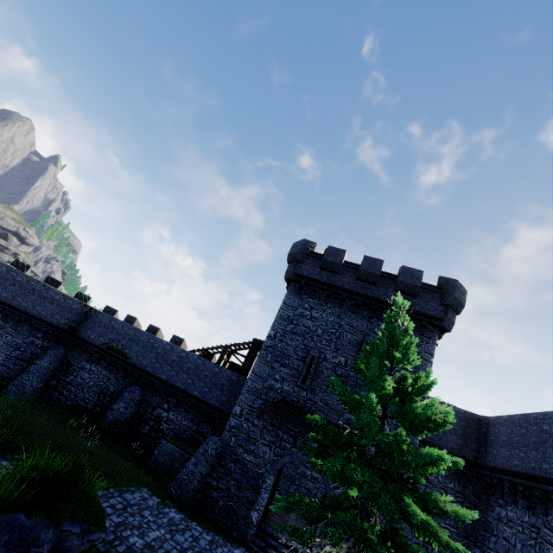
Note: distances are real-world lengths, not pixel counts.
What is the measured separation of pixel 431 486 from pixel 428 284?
457 inches

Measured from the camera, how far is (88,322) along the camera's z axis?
24.0 m

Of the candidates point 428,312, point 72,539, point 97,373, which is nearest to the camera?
point 72,539

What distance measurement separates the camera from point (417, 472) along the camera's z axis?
270 inches

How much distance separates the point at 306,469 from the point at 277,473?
294 inches

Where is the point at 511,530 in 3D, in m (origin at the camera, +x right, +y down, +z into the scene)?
(10.50, 11.35, 12.33)

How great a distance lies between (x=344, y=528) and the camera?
19.9 feet

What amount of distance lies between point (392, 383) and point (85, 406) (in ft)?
74.9

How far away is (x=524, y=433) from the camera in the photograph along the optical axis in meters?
12.8

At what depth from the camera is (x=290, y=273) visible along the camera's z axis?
19.6m

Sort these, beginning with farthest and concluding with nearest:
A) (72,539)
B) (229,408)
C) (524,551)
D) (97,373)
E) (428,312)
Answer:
(97,373), (229,408), (428,312), (524,551), (72,539)

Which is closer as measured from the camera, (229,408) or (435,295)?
(435,295)

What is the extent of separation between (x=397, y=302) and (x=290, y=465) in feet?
58.5

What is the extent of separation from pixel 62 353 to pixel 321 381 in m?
21.5

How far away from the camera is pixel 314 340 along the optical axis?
57.7 feet

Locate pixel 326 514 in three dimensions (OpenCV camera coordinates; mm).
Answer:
(1266, 6064, 7043)

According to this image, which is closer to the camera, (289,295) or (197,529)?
(197,529)

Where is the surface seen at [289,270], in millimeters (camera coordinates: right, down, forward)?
(902, -404, 19906)

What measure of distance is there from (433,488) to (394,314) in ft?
42.8

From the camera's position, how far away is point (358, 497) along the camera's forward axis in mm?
7395

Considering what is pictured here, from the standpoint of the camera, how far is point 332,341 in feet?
57.1

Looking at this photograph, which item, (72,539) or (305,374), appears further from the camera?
(305,374)

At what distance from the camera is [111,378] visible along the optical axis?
21.8m
